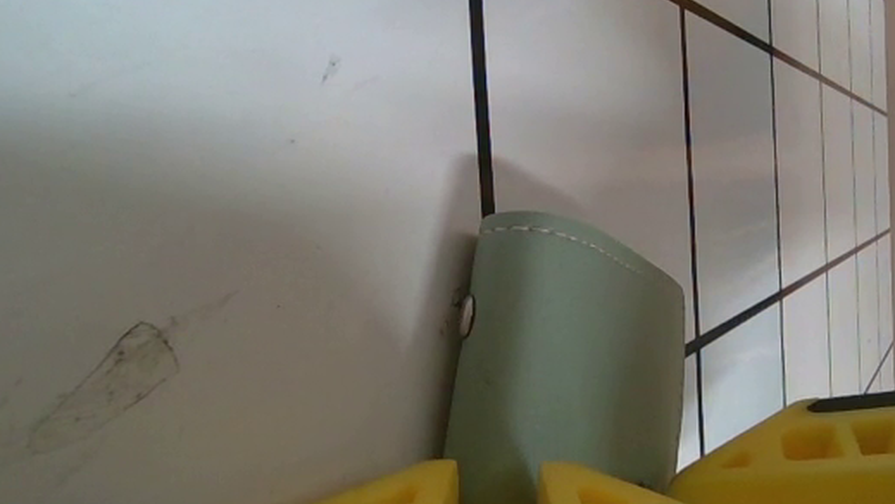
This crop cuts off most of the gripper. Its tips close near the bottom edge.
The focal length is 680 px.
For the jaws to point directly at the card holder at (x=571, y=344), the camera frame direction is up.
